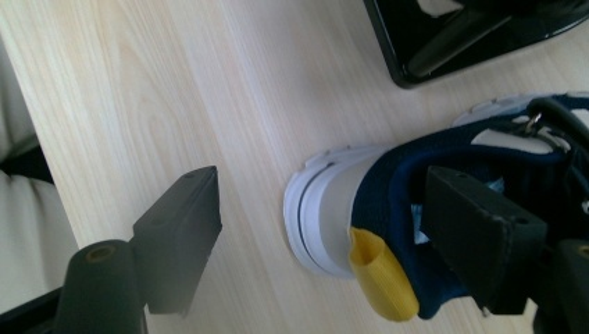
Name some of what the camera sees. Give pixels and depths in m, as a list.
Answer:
- navy sneaker (388, 209): 0.105 m

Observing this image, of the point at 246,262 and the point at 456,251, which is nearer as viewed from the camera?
the point at 456,251

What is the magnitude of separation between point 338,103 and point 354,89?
0.015m

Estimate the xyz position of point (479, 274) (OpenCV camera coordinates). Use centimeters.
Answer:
(4.5, 2.6, 7.3)

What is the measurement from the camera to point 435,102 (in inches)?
8.14

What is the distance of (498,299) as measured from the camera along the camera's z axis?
0.069 meters

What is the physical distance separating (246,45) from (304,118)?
0.064 metres

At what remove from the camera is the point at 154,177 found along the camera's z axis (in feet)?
0.652

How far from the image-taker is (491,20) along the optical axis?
0.125 m

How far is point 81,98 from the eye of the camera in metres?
0.199

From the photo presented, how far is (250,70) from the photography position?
0.203m

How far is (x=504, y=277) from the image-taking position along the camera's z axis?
0.221 ft

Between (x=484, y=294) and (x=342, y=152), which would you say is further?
(x=342, y=152)

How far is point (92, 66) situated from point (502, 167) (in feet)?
0.796

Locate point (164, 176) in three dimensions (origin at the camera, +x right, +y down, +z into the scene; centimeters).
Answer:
(-8.6, 0.6, 19.9)

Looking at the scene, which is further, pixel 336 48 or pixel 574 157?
pixel 336 48

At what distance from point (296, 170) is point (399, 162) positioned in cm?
9.7

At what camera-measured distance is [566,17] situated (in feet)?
0.655
